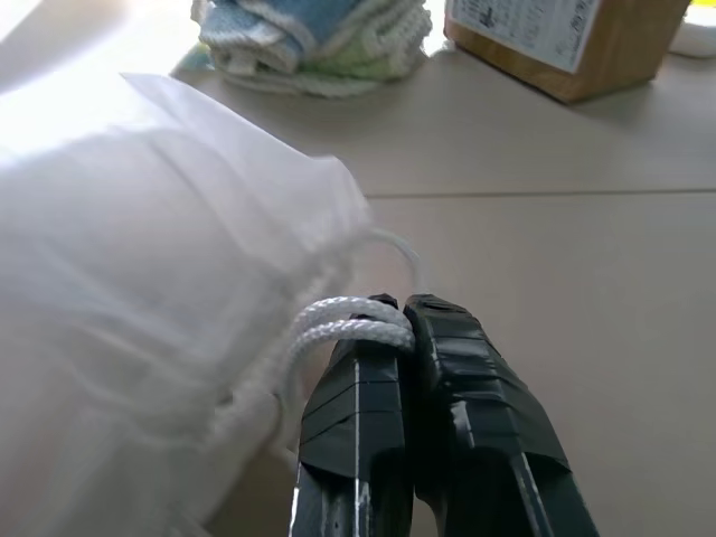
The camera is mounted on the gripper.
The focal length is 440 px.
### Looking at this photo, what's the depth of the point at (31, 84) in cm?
roughly 27.5 centimetres

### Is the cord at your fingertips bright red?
No, it's white.

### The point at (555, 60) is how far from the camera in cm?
roughly 24.6 centimetres

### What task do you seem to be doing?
You seem to be pulling or handling the drawstring of a white bag.

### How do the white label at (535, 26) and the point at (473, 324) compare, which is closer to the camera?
the point at (473, 324)

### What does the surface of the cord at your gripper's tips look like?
It has a braided, woven texture.

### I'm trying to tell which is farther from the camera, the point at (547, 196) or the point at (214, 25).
the point at (214, 25)

